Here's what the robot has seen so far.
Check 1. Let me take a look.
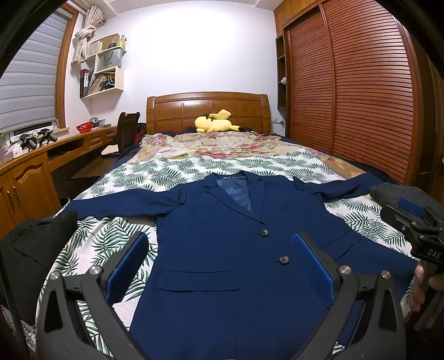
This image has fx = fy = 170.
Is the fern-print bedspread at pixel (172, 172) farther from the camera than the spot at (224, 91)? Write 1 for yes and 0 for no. 0
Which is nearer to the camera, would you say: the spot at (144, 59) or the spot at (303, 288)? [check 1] spot at (303, 288)
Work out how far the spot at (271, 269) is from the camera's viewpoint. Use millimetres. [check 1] 259
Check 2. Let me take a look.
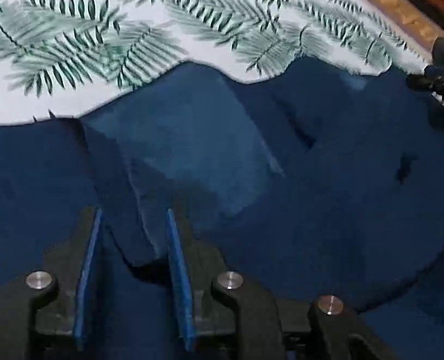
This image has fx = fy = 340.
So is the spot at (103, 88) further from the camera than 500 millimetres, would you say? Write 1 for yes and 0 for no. 0
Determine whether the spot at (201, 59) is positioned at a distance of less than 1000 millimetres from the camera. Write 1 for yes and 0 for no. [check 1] 0
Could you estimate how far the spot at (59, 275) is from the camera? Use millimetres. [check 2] 78
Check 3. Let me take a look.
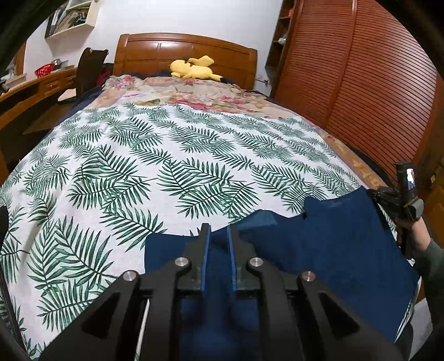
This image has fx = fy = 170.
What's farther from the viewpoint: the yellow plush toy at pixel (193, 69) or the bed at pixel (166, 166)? yellow plush toy
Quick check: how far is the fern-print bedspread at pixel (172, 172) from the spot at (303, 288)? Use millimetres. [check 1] 677
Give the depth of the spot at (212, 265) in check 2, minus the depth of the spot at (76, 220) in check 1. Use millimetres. -244
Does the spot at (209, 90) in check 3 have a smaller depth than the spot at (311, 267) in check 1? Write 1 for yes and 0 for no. 0
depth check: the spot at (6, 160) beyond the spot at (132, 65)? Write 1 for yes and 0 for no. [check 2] 0
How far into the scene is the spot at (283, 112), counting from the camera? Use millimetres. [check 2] 250
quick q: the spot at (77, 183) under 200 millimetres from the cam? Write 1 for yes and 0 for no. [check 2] 1
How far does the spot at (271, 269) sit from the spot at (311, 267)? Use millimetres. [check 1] 208
